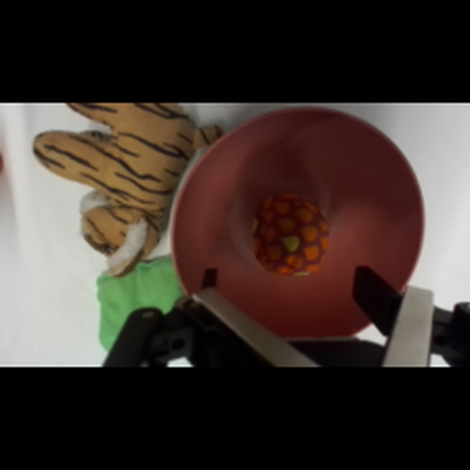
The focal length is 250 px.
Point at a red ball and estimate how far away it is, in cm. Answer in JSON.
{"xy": [290, 233], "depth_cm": 21.8}
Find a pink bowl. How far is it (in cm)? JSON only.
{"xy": [389, 179], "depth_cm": 17.8}
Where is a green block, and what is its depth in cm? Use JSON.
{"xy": [137, 298], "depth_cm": 21.9}
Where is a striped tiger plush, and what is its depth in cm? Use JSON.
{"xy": [137, 173], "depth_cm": 16.1}
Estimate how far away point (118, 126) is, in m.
0.15
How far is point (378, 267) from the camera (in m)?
0.20
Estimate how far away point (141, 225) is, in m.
0.17
